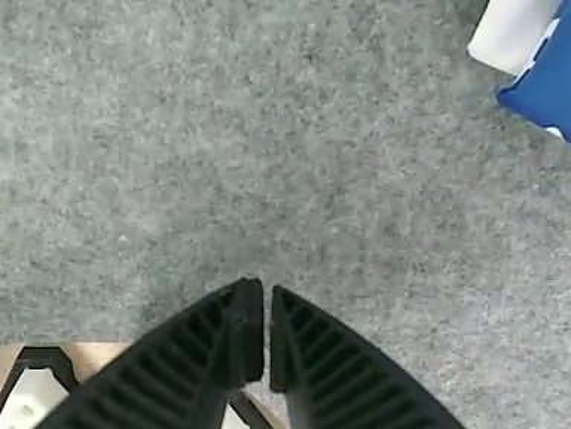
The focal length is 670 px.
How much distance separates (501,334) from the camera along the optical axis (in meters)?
0.241

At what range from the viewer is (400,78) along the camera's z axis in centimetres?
20.2

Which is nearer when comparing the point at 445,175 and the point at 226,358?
the point at 226,358

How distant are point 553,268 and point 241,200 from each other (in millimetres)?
110

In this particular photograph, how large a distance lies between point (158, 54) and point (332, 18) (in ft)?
0.175

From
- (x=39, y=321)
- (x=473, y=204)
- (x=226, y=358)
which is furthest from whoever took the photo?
(x=39, y=321)

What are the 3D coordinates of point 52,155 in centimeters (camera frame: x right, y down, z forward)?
(-7.4, -1.9, 21.8)

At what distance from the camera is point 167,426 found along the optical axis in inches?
3.73

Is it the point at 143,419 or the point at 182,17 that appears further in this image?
the point at 182,17

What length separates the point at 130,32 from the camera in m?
0.200

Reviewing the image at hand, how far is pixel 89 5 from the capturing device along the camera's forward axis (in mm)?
197

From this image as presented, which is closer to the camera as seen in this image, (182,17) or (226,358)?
(226,358)

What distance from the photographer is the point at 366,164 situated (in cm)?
21.5

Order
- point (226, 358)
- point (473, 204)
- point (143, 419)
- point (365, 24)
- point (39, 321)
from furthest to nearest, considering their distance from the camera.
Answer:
1. point (39, 321)
2. point (473, 204)
3. point (365, 24)
4. point (226, 358)
5. point (143, 419)

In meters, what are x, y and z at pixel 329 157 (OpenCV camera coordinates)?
(0.014, -0.018, 0.215)

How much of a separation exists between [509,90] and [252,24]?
3.02 inches

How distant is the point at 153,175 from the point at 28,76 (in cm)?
4.8

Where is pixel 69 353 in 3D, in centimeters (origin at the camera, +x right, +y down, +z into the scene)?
(-8.0, 5.2, 25.6)

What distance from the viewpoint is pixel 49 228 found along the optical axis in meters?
0.229

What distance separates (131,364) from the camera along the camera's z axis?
10.5 cm

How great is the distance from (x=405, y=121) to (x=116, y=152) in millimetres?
92

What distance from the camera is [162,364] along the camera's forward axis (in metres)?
0.107

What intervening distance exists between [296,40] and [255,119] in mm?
28
